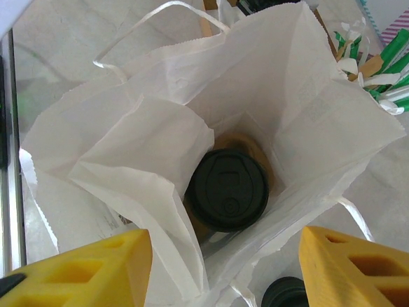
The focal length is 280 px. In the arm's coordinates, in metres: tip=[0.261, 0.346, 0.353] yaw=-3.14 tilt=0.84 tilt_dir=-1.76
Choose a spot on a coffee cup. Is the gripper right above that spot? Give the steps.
Coffee cup: at (228, 190)
Where the gripper would land: (195, 243)
Offset right in the picture ≈ 0.041 m
Offset up in the picture ≈ 0.051 m
Picture right, in the arm's axes = (cos(yaw), sin(yaw)) = (cos(-3.14), sin(-3.14)) = (-1.000, -0.002)
Picture up, in the arm's axes = (-sin(yaw), cos(yaw)) = (0.002, -1.000)
Move = offset right × picture right + offset up × picture up = 0.041 × (-1.000, -0.002) + 0.051 × (0.002, -1.000) = (-0.041, -0.051) m
Target = tip + move = (0.261, 0.346) + (-0.041, -0.051) = (0.220, 0.295) m
Distance to move = √((-0.041)² + (-0.051)²) = 0.065 m
Lined up (within 0.02 m)? 0.065 ≥ 0.02, so no
